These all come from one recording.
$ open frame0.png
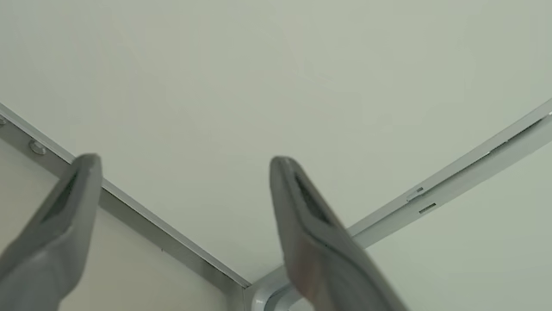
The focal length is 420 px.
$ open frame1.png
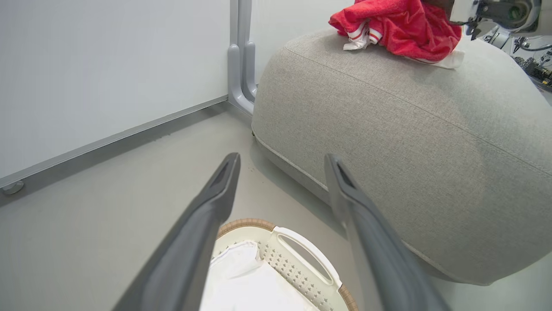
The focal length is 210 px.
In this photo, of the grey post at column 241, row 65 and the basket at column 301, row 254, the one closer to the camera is the basket.
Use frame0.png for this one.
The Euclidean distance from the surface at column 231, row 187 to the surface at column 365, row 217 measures 29.9cm.
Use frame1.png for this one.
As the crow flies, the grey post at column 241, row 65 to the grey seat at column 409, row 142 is 60.1cm.
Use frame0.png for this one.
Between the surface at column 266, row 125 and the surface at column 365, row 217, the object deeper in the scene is the surface at column 365, row 217.
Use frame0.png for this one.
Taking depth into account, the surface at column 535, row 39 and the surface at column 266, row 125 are 45.0cm apart.
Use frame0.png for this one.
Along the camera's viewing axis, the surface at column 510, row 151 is 89.6cm out.
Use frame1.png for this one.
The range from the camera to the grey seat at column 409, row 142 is 31.0cm.
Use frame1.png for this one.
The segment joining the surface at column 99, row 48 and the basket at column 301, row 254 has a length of 55.2cm.
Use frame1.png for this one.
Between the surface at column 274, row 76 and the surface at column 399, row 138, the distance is 25.7cm.
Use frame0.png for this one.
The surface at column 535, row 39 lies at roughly 78.2cm from the camera.
